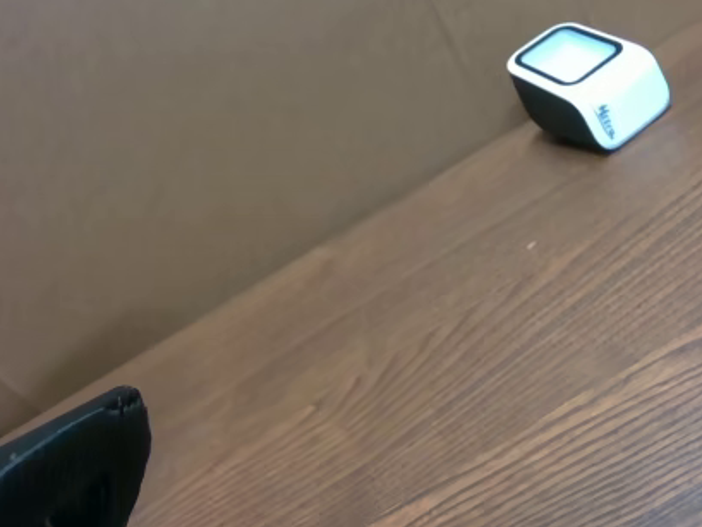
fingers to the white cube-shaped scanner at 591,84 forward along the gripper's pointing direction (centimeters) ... 40.7
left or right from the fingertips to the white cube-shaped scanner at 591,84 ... right
